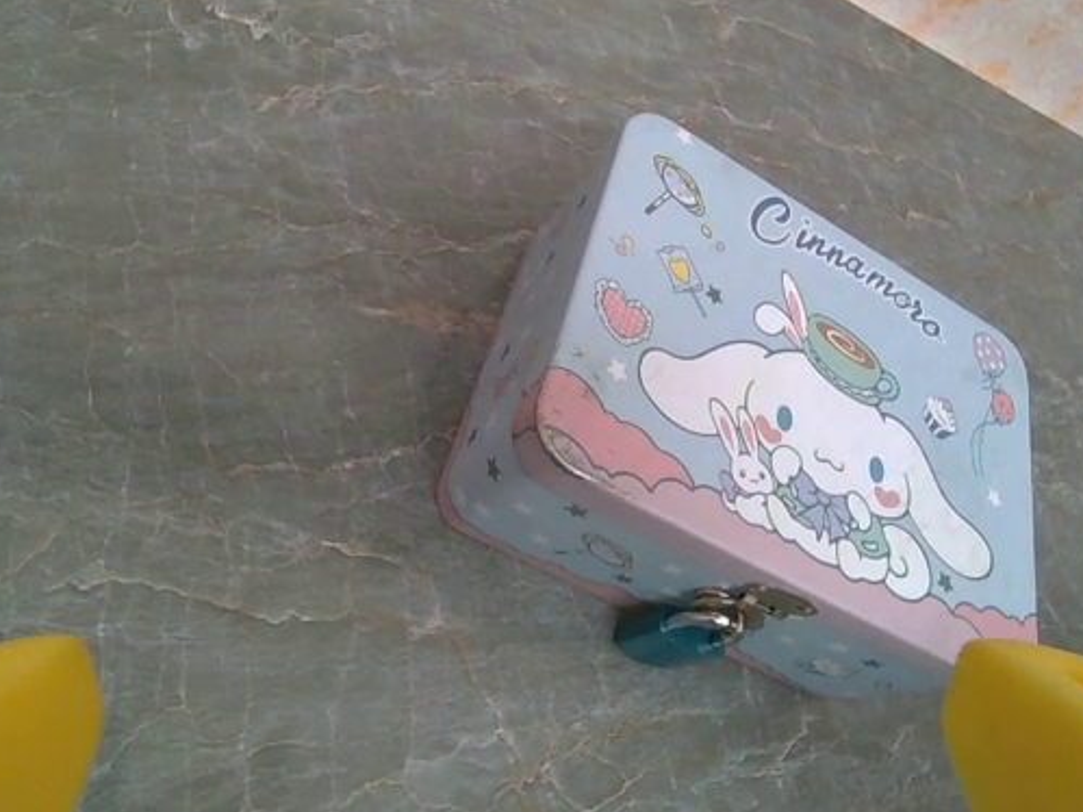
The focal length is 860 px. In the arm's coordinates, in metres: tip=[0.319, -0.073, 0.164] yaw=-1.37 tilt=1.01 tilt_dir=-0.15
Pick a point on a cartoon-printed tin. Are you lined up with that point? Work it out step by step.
Cartoon-printed tin: at (725, 398)
Where the gripper would land if lowered vertically: (242, 743)
Error right in the image ≈ 0.103 m
Error up in the image ≈ 0.086 m
Image right, in the arm's axes = (cos(yaw), sin(yaw)) = (cos(-1.37), sin(-1.37)) = (0.199, -0.980)
Image up, in the arm's axes = (-sin(yaw), cos(yaw)) = (0.980, 0.199)
Move = error right · image right + error up · image up = 0.103 · (0.199, -0.980) + 0.086 · (0.980, 0.199) = (0.105, -0.084) m
New position = tip + move = (0.319, -0.073) + (0.105, -0.084) = (0.424, -0.157) m
Distance to move = √(0.105² + (-0.084)²) = 0.134 m
Lined up (within 0.02 m)? 0.134 ≥ 0.02, so no
